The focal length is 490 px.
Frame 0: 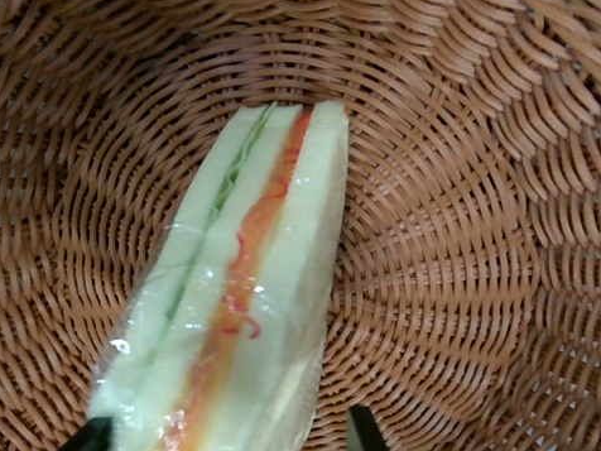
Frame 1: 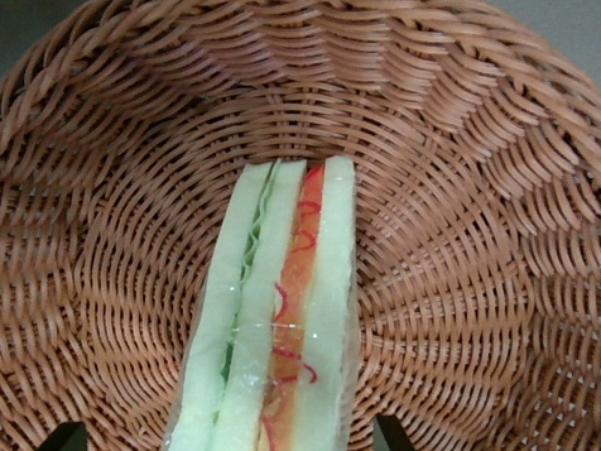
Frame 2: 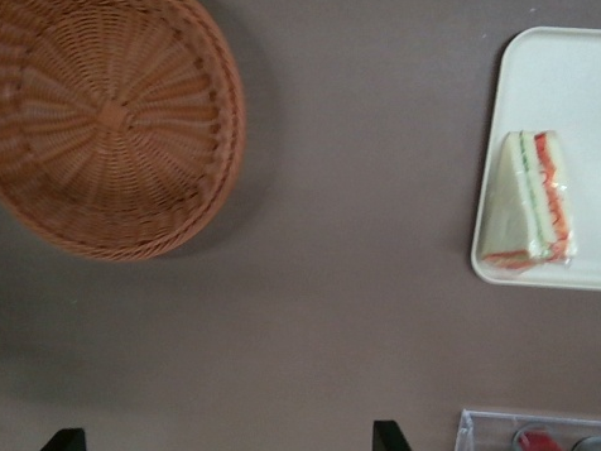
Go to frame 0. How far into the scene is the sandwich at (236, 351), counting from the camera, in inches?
Depth: 5.1 in.
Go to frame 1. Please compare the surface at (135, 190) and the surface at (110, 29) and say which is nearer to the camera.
It's the surface at (110, 29).
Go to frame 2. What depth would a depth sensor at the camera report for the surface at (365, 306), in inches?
Estimated at 22.7 in.
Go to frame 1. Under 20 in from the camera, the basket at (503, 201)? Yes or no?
Yes
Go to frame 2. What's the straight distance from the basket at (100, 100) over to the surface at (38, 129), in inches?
Estimated: 3.2 in.
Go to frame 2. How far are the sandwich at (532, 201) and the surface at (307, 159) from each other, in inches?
My estimate is 9.1 in.
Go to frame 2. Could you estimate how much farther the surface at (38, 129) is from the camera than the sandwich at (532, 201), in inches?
by 2.9 in
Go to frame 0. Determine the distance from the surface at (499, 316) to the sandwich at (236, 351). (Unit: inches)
Just about 4.9 in.
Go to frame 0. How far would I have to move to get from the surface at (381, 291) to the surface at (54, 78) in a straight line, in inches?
approx 6.1 in
